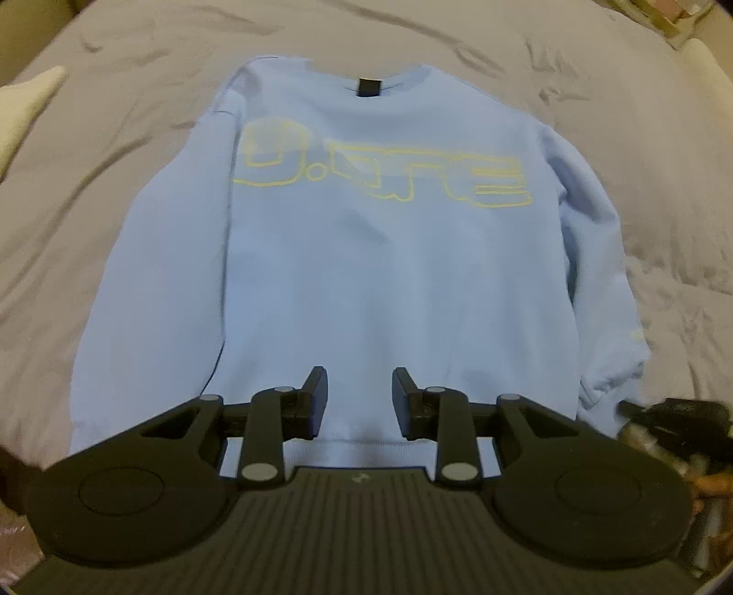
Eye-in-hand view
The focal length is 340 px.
### How far does the spot at (x=412, y=423) sit from the spot at (x=144, y=59), in cm?
53.2cm

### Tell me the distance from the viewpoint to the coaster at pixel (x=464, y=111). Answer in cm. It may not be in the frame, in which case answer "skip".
skip

### How far is the cream bed sheet at pixel (x=114, y=114) away from the spot at (x=202, y=500), in cm? It may not be in the frame, in which case answer "skip".
44.5cm

